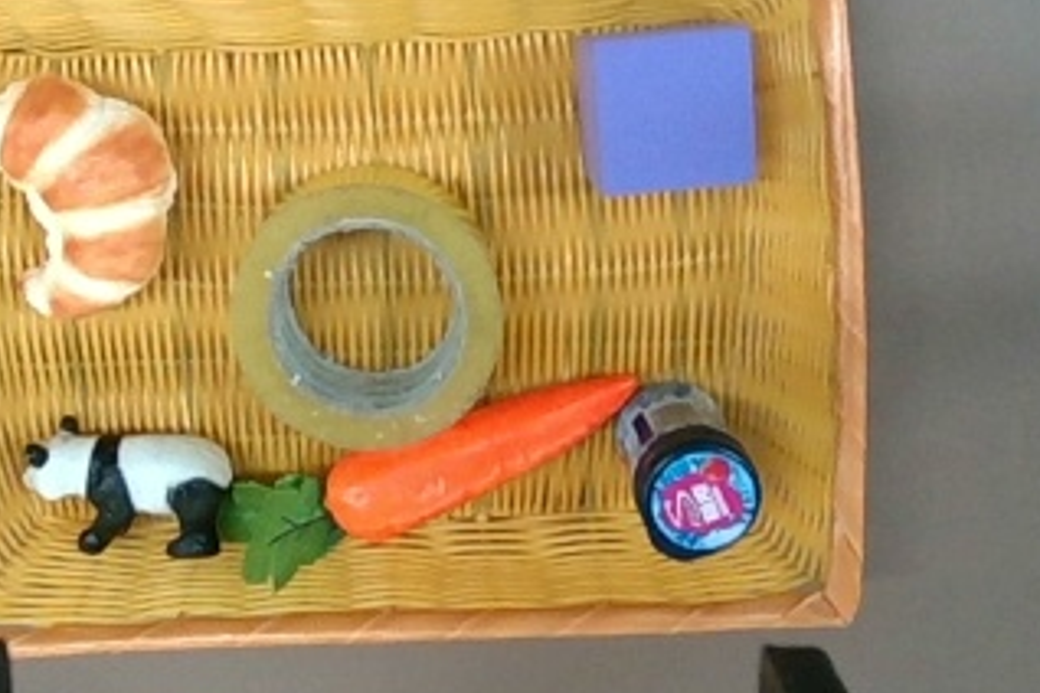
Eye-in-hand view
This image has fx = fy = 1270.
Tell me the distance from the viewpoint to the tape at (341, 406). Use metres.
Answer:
Around 0.526 m
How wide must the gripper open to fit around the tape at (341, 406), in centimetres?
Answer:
Around 10.9 cm
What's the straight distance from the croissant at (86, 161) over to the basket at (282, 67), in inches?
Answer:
Around 3.7 in
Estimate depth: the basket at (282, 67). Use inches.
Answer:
Around 21.6 in
